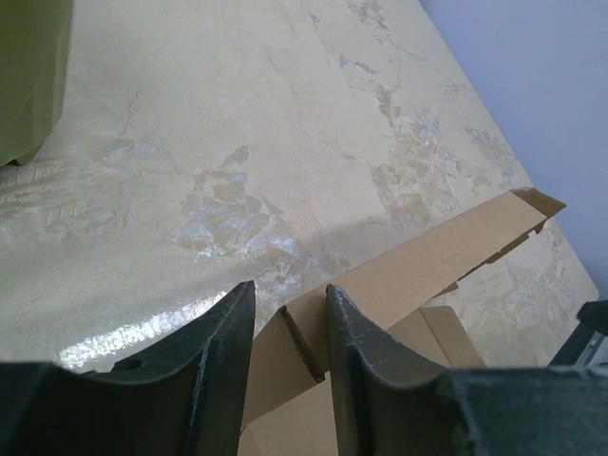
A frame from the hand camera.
Out of pixel column 406, row 159 and pixel column 340, row 318, which is closer in? Return JSON.
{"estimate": "pixel column 340, row 318"}
I'm trying to figure out if pixel column 146, row 402 or pixel column 491, row 195 is closer to the camera. Which? Return JSON.
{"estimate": "pixel column 146, row 402"}
Along the viewing direction, how far away is pixel column 351, row 203? [cm] Return JSON.
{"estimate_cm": 38}
Camera distance of pixel column 479, row 252? [cm] Return JSON.
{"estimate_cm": 20}
Pixel column 491, row 195 is how far from pixel column 479, row 252? [cm] Return JSON.
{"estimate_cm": 39}
Can you estimate how far pixel column 340, row 318 is from pixel column 406, row 159? [cm] Return JSON.
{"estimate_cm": 39}
Say the depth of pixel column 104, row 432. [cm] Return JSON.
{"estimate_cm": 4}
